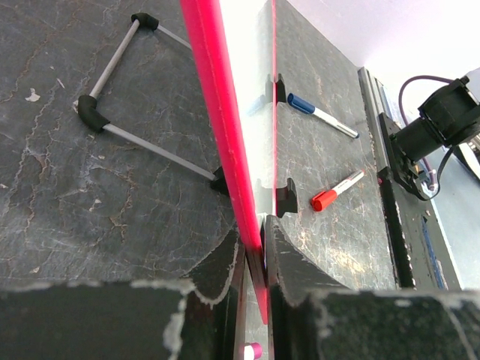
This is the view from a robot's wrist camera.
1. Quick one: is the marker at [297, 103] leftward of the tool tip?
no
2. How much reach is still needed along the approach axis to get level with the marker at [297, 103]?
25.5 centimetres
